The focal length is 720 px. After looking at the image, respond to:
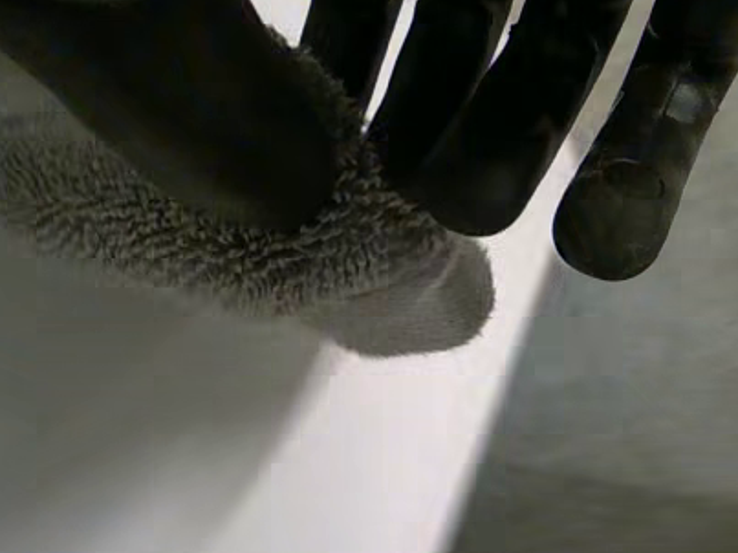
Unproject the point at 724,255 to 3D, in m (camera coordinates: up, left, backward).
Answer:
(0.019, -0.318, -0.638)

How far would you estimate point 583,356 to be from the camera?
2.445ft

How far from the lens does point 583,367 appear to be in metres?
0.753

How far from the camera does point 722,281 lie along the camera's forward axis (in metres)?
0.650

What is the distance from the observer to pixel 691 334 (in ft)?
2.253

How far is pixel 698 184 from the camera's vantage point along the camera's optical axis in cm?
61.9

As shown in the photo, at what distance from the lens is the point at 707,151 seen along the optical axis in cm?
60.2

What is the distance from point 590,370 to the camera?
751 mm

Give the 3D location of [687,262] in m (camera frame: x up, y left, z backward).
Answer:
(0.013, -0.293, -0.656)

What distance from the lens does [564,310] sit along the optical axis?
2.392ft

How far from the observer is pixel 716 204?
62.0 cm
